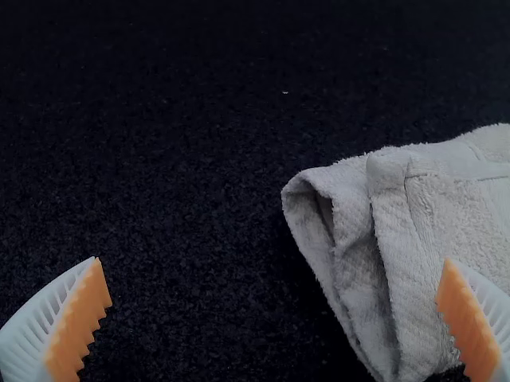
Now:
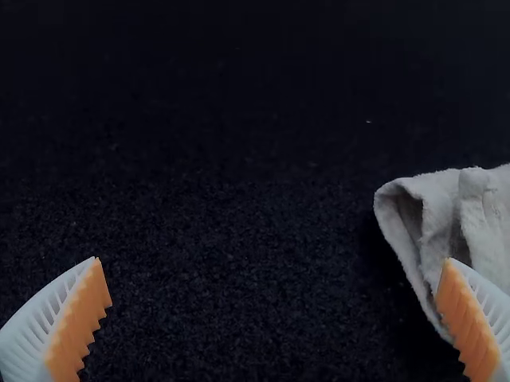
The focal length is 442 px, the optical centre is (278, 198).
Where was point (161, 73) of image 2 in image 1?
[45, 72]
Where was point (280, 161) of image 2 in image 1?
[167, 161]
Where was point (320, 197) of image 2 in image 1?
[215, 203]
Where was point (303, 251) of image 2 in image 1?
[190, 280]
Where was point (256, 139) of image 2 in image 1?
[139, 137]
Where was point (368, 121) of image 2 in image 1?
[285, 92]
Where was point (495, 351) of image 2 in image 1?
on the gripper
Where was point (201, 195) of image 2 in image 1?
[72, 219]
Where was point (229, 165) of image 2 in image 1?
[105, 176]
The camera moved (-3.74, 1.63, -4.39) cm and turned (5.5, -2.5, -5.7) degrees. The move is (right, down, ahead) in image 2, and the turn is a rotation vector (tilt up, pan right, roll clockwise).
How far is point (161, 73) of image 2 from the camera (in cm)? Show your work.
In image 1: (45, 72)
Lens distortion: too large to triangulate
Depth ≈ 24.6 cm
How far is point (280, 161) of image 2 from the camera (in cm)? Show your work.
In image 1: (167, 161)
Lens distortion: small
Without the rotation = (167, 161) rotated by (-5.5, 2.5, 5.7) degrees = (190, 194)
Shift in x = 190 − 280 = -90 px
Pixels from centre = 190 − 278 = -88 px
Depth = (focal length × move right − pixels from centre × move ahead) / shift = (442 × (-3.74) − (-88) × (-4.39)) / (-90) = (-1653.08 − 386.32) / (-90) = -2039.4 / (-90) = 22.7 cm
